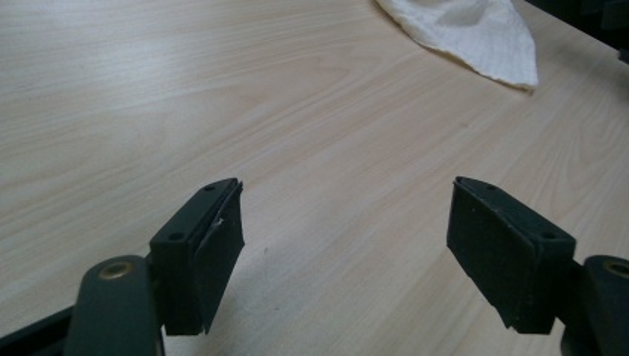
Query: How far does the cloth at (473, 33) sit from the spot at pixel (103, 128)? No need to be exact.
Result: 37 centimetres
Query: How far does the spot at pixel (82, 123) sit from the spot at pixel (521, 189)? No need to be exact.
Result: 25 centimetres
Query: How far does the spot at pixel (54, 33) sit from the spot at pixel (242, 297)? No need to be exact.
Result: 19 centimetres
Query: How far does the spot at pixel (144, 21) sit from the spot at pixel (386, 61)? No need to be exact.
Result: 18 centimetres
Query: Give me the range from the camera to the spot at pixel (54, 33). No need to be exact.
Result: 19 centimetres
Query: How far from the camera would you say the spot at pixel (103, 128) is? No need to be exact.
Result: 16 centimetres
Query: Compared with the cloth at (473, 33), is the spot at pixel (82, 123) closer to the camera? (Y/N)
Result: Y
